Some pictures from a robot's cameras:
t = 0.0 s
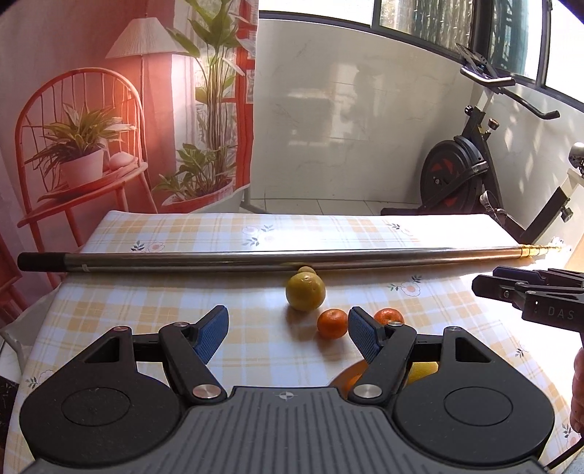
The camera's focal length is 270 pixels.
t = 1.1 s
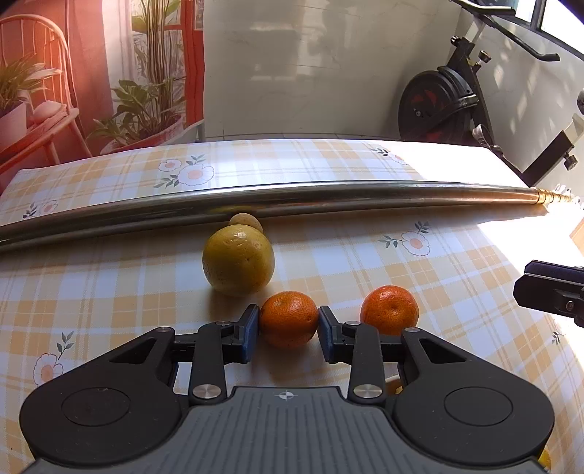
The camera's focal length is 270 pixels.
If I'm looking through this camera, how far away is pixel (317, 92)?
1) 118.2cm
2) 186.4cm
1) 118.2cm
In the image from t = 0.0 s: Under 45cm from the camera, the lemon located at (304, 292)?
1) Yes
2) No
1) Yes
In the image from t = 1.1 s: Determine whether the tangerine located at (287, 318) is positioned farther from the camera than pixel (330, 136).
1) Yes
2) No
2) No
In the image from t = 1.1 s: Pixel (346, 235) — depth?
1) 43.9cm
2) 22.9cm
2) 22.9cm
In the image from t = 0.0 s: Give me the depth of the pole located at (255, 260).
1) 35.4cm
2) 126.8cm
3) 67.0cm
1) 35.4cm
